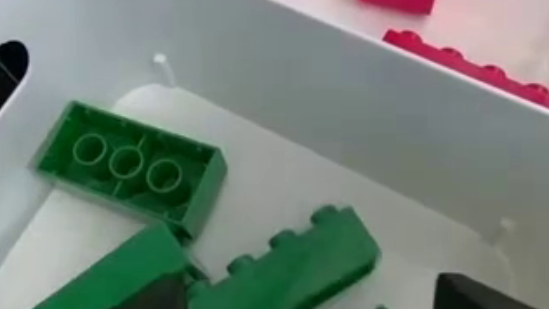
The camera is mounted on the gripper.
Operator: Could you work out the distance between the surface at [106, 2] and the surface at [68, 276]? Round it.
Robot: 10 cm.
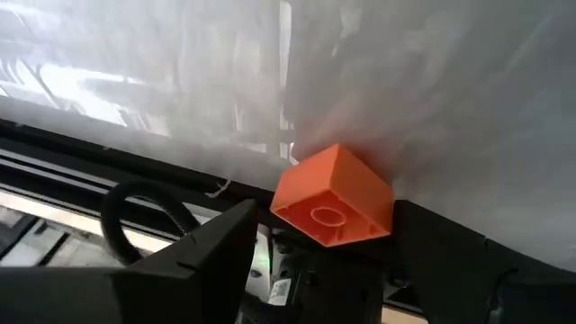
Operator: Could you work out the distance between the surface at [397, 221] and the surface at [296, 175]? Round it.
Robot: 4 cm.
